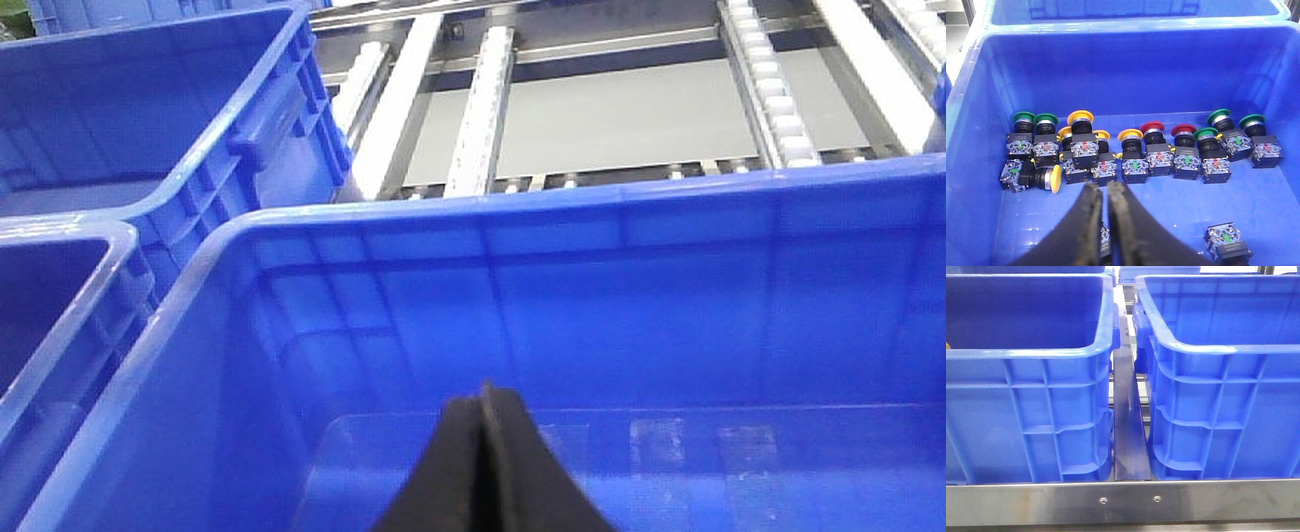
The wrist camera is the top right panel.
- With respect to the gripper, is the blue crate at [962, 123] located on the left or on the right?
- left
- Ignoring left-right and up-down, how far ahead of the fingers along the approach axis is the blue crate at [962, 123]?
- 189 millimeters
